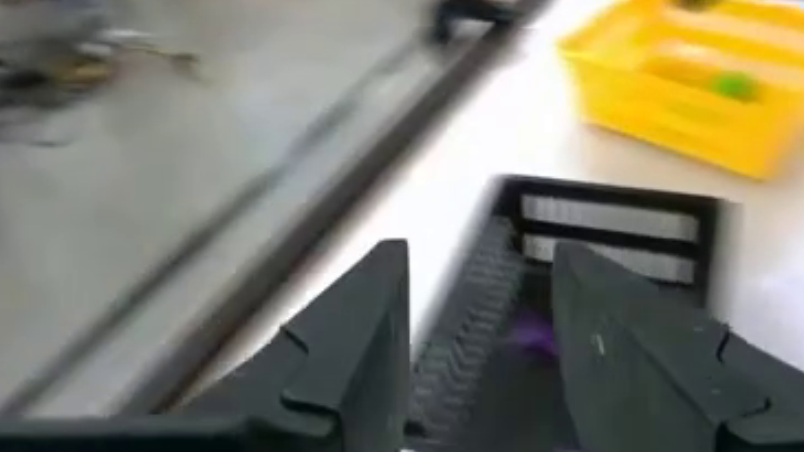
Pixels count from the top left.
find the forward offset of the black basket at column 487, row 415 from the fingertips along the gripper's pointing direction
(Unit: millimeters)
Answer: 157 mm
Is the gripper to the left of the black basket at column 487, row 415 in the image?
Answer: yes
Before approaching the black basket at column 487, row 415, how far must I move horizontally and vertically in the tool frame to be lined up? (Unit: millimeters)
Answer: right 20 mm, then down 161 mm
